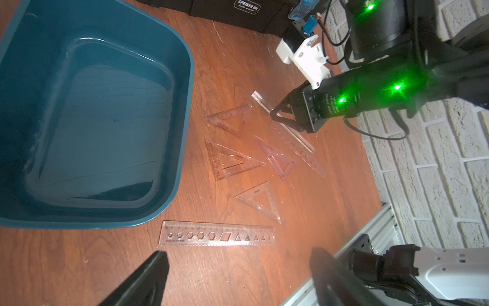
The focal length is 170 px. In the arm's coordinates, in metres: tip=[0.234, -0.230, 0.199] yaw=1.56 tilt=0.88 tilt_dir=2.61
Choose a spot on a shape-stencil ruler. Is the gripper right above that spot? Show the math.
Shape-stencil ruler: pixel (217, 234)
Where the gripper would land: (176, 223)
Gap right in the picture ≈ 0.066 m
Gap up in the picture ≈ -0.019 m
Picture right, in the arm's axes = (cos(yaw), sin(yaw)) = (cos(1.56), sin(1.56)) = (0.011, 1.000)
Picture up, in the arm's axes = (-sin(yaw), cos(yaw)) = (-1.000, 0.011)
Move = gap right × picture right + gap up × picture up = 0.066 × (0.011, 1.000) + (-0.019) × (-1.000, 0.011) = (0.020, 0.066) m
Target = tip + move = (0.234, -0.230) + (0.020, 0.066) = (0.254, -0.164) m
Length of the move = √(0.020² + 0.066²) = 0.069 m
Lined up (within 0.02 m)? 0.069 ≥ 0.02, so no
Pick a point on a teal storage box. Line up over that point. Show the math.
Teal storage box: pixel (186, 106)
Where the gripper would land: (176, 223)
Gap right in the picture ≈ -0.013 m, after correcting for the viewing angle (in raw pixels, the point is right of the landing spot)
Gap up in the picture ≈ 0.141 m
Picture right, in the arm's axes = (cos(yaw), sin(yaw)) = (cos(1.56), sin(1.56)) = (0.011, 1.000)
Picture up, in the arm's axes = (-sin(yaw), cos(yaw)) = (-1.000, 0.011)
Move = gap right × picture right + gap up × picture up = -0.013 × (0.011, 1.000) + 0.141 × (-1.000, 0.011) = (-0.141, -0.011) m
Target = tip + move = (0.234, -0.230) + (-0.141, -0.011) = (0.093, -0.241) m
Length of the move = √((-0.141)² + (-0.011)²) = 0.141 m
Lined up to begin with (within 0.02 m)? 0.141 ≥ 0.02, so no
